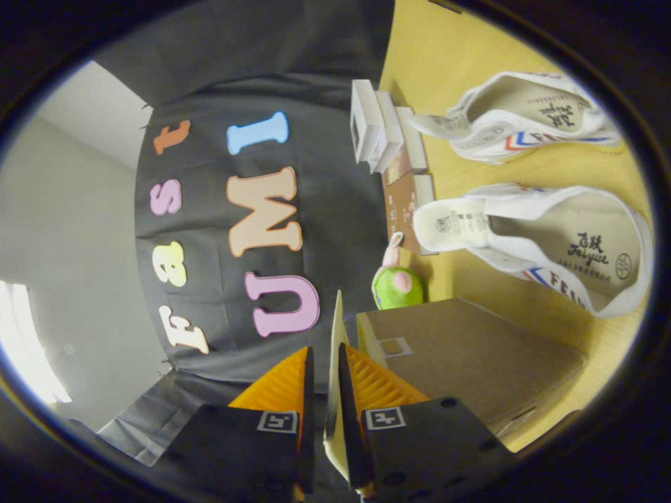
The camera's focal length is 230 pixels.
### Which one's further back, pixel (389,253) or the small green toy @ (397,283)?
pixel (389,253)

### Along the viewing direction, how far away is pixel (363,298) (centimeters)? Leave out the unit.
88.3

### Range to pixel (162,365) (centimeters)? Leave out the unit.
98.3

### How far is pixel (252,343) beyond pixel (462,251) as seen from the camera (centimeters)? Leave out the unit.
59.4

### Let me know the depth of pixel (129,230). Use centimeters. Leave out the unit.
97.6

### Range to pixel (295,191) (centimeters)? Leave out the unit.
86.1

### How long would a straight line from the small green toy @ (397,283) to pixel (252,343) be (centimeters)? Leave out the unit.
81.0

